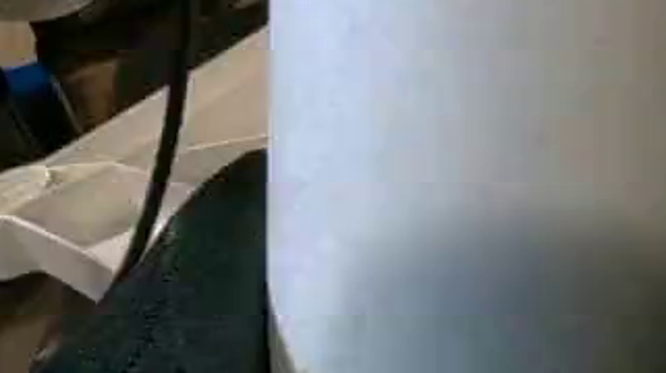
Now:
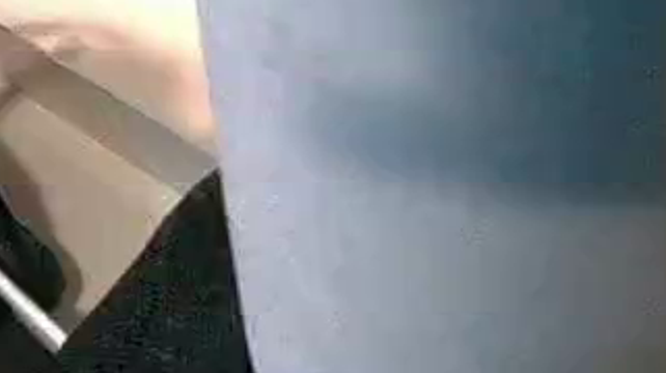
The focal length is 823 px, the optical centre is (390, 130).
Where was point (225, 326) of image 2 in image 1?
on the gripper
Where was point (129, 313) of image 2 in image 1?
on the gripper
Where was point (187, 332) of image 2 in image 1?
on the gripper
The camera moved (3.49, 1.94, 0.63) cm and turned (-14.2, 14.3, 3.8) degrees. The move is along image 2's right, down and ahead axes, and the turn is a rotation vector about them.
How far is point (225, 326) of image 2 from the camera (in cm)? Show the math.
Same point in image 1: it moves with the camera, so can't triangulate
Estimated depth ≈ 7.3 cm
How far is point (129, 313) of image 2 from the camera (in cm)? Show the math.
Same point in image 1: it moves with the camera, so can't triangulate
Estimated depth ≈ 7.3 cm
